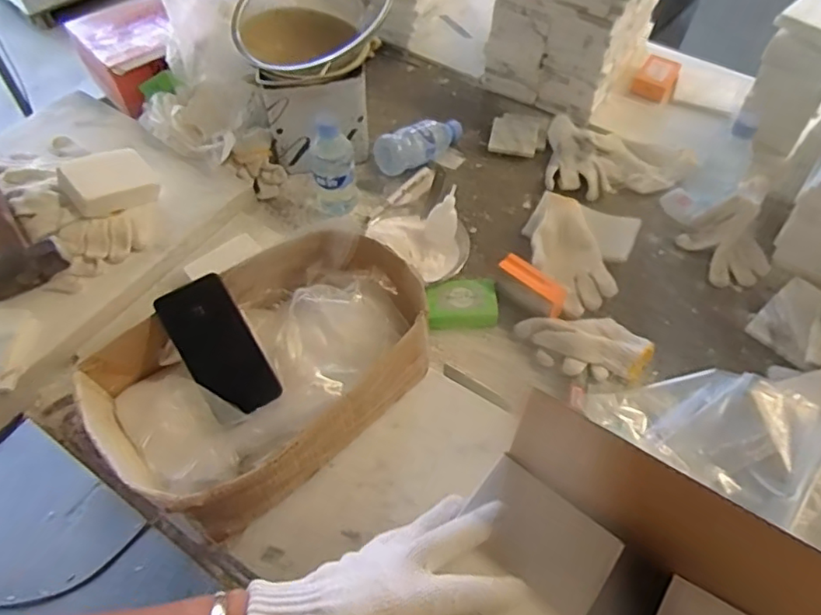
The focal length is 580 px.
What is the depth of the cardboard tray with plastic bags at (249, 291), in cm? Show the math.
Edges: (114, 472), (410, 266)
Actual size ≈ 42.5 cm
Size in pixels = √((410 − 114)² + (472 − 266)²) = 361 px
Distance = focal length × actual size ÷ size in pixels = 580 × 42.5 ÷ 361 = 68.3 cm
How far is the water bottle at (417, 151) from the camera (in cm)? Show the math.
Edges: (374, 160), (462, 128)
Actual size ≈ 15.1 cm
Size in pixels = √((462 − 374)² + (160 − 128)²) = 94 px
Distance = focal length × actual size ÷ size in pixels = 580 × 15.1 ÷ 94 = 93.2 cm
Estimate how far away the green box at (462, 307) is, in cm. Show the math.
Edges: (427, 304), (498, 304)
Actual size ≈ 9.5 cm
Size in pixels = 498 − 427 = 71 px
Distance = focal length × actual size ÷ size in pixels = 580 × 9.5 ÷ 71 = 77.6 cm
